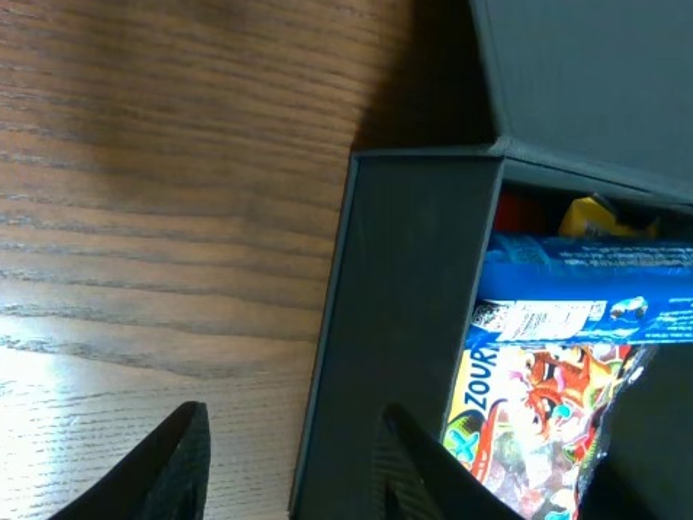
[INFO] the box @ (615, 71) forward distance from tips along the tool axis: 11.4 cm
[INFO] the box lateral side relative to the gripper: right
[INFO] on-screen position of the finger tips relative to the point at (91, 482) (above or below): above
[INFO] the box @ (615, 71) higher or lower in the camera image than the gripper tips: higher
